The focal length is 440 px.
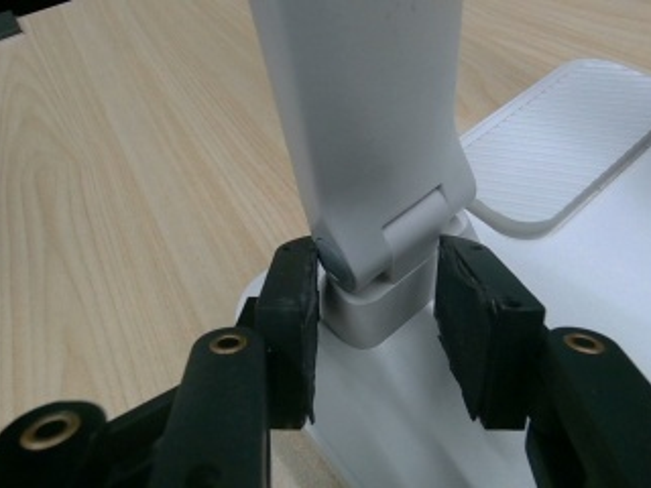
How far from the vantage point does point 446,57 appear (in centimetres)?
7.9

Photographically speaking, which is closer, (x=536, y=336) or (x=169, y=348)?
(x=536, y=336)

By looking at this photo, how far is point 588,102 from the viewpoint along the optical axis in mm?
178

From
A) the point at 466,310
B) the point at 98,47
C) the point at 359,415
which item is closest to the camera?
the point at 466,310

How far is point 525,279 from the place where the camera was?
12.9cm

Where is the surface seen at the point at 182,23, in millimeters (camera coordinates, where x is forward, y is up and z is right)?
(282, 140, -91)

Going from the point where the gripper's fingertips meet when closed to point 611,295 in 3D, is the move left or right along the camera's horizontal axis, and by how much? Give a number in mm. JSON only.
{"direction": "right", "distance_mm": 69}

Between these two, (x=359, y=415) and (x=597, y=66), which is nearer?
(x=359, y=415)

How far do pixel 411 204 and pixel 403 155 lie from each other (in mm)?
12

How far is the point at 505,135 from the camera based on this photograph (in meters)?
0.173

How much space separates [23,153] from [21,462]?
206 mm

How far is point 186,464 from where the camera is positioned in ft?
0.152

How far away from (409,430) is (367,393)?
0.014 m

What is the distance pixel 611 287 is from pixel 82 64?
290 millimetres

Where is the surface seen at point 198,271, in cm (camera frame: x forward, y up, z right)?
(15.1, -0.9, -4.3)

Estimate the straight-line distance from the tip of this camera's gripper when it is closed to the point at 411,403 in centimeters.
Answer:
3.6

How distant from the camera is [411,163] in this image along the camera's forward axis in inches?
3.47

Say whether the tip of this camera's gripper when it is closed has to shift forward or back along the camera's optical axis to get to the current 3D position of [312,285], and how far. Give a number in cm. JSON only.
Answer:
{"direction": "back", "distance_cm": 3.1}

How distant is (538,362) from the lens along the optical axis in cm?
6.8

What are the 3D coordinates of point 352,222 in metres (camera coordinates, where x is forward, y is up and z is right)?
(0.088, 0.004, 0.006)

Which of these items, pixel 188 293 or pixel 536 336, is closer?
pixel 536 336

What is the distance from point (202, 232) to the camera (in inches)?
6.39

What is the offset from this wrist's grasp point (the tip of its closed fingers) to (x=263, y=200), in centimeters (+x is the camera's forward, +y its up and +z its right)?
(5.7, 2.3, -3.6)

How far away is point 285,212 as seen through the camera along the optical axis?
163 mm

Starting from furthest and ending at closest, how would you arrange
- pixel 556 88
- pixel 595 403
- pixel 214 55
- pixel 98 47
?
pixel 98 47 → pixel 214 55 → pixel 556 88 → pixel 595 403

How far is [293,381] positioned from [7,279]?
5.54 inches

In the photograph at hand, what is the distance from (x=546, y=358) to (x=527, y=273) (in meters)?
0.071
